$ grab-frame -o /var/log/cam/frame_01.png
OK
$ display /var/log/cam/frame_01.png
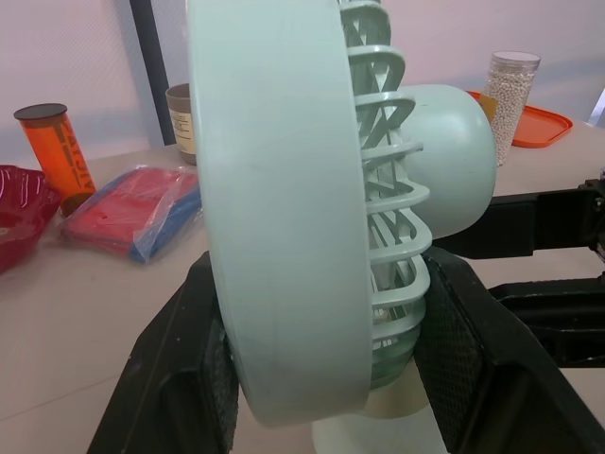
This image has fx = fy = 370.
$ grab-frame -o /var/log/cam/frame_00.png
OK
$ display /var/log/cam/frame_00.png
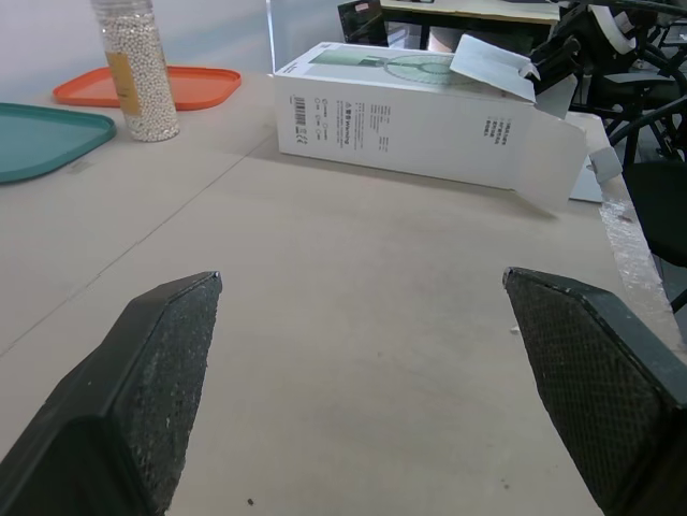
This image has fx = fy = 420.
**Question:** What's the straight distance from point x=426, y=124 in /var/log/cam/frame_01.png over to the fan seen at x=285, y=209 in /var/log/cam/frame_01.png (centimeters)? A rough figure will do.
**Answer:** about 6 centimetres

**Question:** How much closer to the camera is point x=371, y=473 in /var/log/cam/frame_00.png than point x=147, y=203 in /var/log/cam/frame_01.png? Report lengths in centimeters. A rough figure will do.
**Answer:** 21 centimetres

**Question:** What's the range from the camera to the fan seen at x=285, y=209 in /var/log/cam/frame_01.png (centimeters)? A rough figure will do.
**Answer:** about 6 centimetres

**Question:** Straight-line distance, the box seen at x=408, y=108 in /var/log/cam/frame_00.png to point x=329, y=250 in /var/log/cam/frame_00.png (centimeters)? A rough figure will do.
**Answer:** about 16 centimetres

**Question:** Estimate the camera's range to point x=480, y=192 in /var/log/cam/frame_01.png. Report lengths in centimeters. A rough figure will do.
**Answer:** about 10 centimetres

